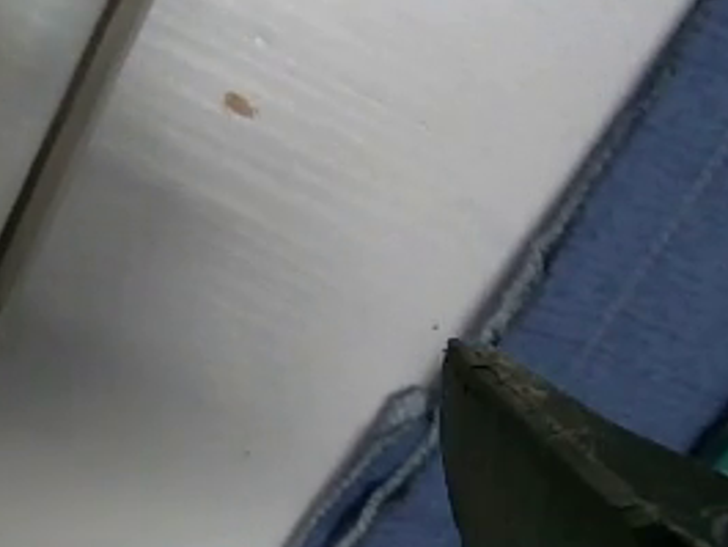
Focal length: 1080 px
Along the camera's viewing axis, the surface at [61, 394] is 8.7 inches out.
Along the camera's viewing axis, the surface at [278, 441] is 9.5 inches out.
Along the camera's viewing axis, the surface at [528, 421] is 4.5 inches out.
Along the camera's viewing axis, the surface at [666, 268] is 9.5 inches out.
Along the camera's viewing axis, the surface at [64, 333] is 8.5 inches out.
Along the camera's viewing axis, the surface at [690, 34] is 8.7 inches out.
